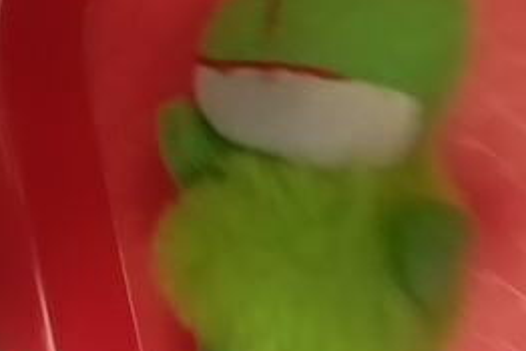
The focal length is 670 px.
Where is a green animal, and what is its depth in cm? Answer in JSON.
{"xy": [320, 237], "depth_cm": 8.2}
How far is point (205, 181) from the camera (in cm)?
8.8
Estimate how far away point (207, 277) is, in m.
0.087
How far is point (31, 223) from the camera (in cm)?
10.0
